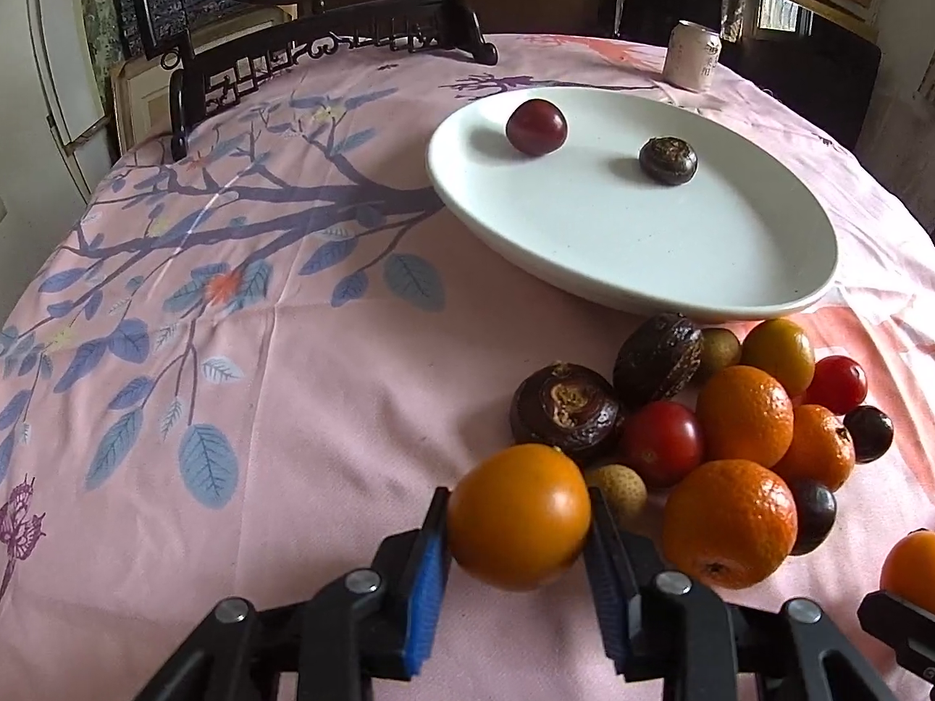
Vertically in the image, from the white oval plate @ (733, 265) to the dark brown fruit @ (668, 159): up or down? up
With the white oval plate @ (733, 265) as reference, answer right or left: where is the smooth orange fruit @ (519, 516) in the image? left
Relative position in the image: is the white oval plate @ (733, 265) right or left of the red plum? right
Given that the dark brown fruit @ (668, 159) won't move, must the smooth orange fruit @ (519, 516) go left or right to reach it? right
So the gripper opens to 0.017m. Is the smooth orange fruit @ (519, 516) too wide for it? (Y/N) Y
